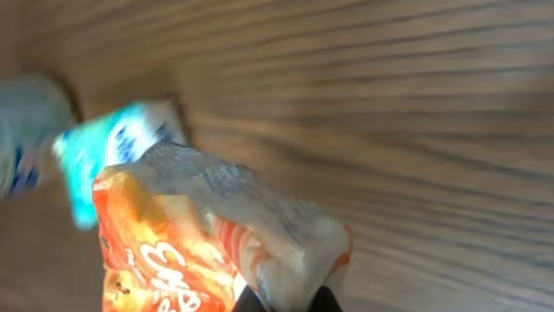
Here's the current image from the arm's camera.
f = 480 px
- What is the direct line distance between pixel 373,240 and pixel 185,222, in mm?
= 110
- What is the direct line distance between pixel 319,8 and pixel 281,28, in mm?
= 20
- What is the direct line distance between pixel 537,139 and pixel 173,90, in mm?
= 165
- Guess how far pixel 373,240 is from the lens. Use mm.
= 195
- Farther one, pixel 185,222 or pixel 537,139?
= pixel 537,139
- Is pixel 173,90 nearer to the camera than pixel 319,8, or the other way round?
= pixel 319,8
- What distance is pixel 281,28 from the camera at, in mm?
= 195
